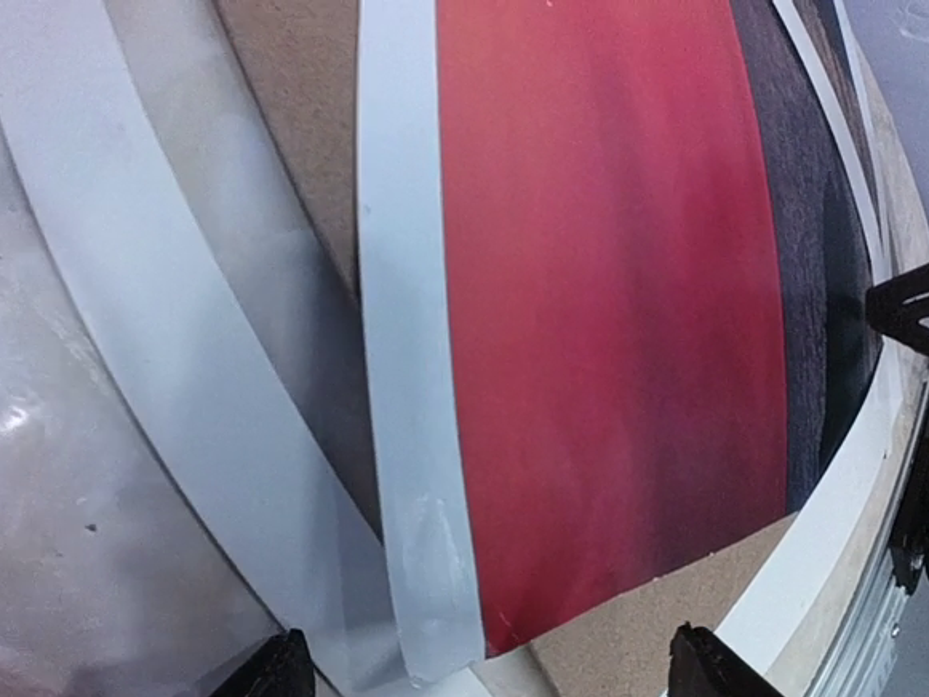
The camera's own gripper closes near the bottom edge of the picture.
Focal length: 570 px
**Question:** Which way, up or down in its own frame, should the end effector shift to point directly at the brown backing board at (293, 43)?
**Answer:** Up.

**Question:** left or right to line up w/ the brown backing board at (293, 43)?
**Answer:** Left.

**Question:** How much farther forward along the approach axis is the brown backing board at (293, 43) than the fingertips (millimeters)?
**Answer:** 49 mm.

